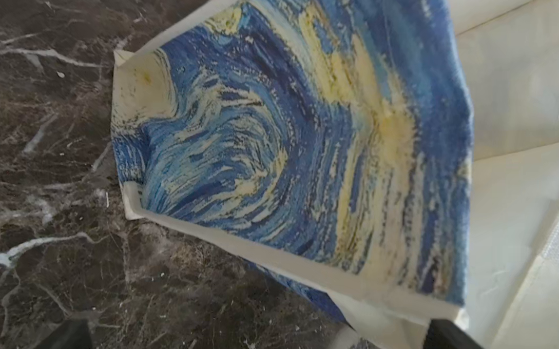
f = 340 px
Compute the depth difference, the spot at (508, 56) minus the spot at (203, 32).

Looks like 0.087 m.

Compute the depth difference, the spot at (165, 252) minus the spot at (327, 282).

Looks like 0.171 m.

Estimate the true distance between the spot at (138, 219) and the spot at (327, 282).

The distance is about 0.222 m.

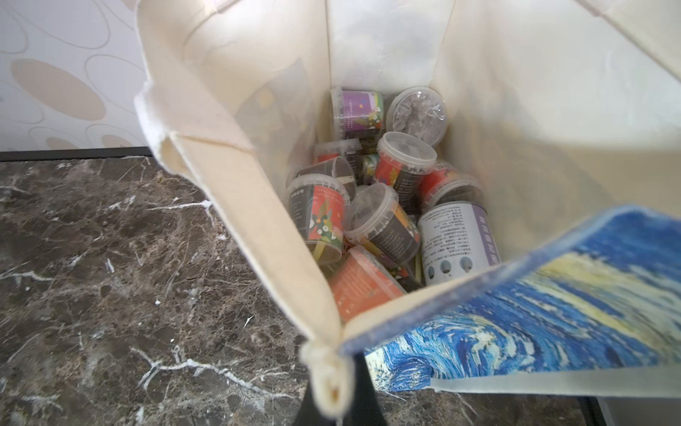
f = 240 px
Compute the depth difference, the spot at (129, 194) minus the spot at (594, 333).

Looks like 0.309 m.

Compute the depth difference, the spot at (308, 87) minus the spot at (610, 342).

Looks like 0.156 m.

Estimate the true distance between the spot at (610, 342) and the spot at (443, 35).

The distance is about 0.271 m.

